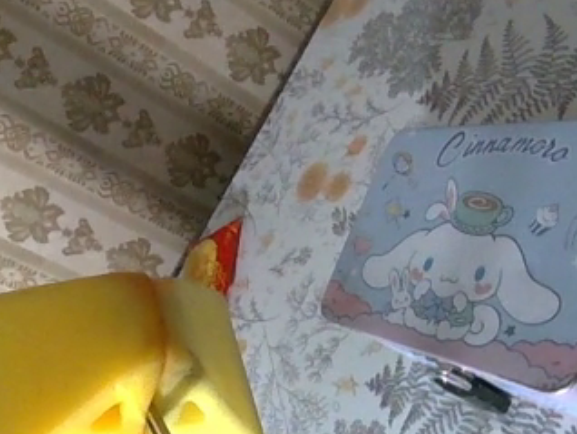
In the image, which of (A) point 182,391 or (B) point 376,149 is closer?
(A) point 182,391

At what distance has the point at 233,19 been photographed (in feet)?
2.677

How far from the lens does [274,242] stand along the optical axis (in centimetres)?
65.2

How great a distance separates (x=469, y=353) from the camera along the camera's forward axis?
1.118ft

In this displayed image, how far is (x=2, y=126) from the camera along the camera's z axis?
72.6 centimetres

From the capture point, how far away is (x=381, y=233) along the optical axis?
427 mm

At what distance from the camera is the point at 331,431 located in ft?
1.616

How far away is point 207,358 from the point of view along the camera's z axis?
10.5 cm

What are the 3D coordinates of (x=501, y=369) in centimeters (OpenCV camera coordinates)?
(9.2, 6.7, 32.3)

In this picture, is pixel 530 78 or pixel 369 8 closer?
pixel 530 78

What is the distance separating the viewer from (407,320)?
380 millimetres

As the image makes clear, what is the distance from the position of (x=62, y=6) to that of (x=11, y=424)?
2.319 ft

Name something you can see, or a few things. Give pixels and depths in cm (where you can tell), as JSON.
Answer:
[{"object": "floral tin box", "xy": [516, 246], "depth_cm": 35.0}, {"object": "padlock", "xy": [474, 387]}]

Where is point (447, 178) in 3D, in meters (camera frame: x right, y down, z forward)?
(0.086, -0.021, 0.404)

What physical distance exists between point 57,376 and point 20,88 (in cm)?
69.6

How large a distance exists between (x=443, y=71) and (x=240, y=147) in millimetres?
336

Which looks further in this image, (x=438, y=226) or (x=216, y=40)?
(x=216, y=40)

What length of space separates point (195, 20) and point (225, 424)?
73.7 centimetres
